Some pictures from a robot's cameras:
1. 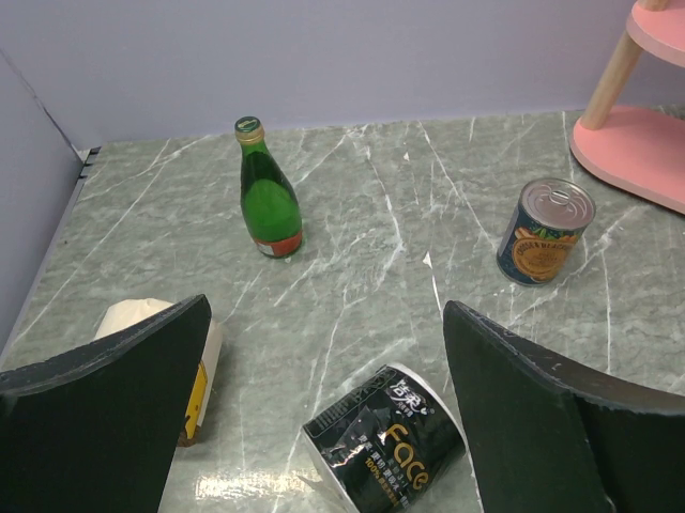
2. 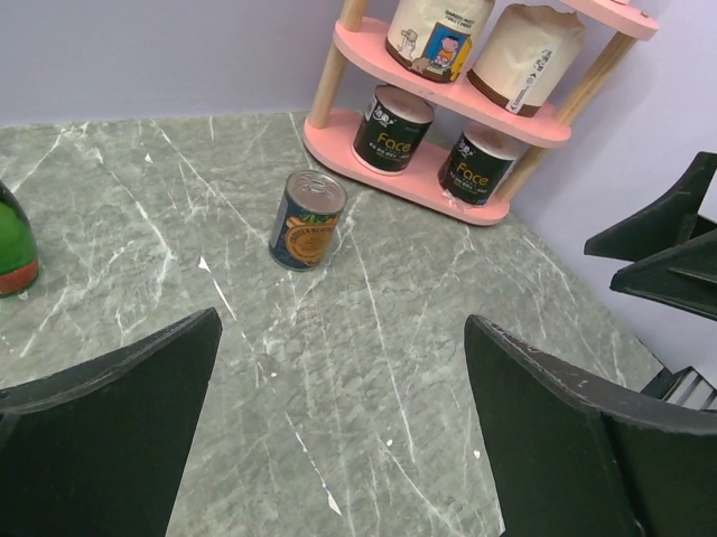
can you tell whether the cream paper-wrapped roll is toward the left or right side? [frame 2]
right
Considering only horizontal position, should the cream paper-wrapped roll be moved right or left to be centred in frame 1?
right
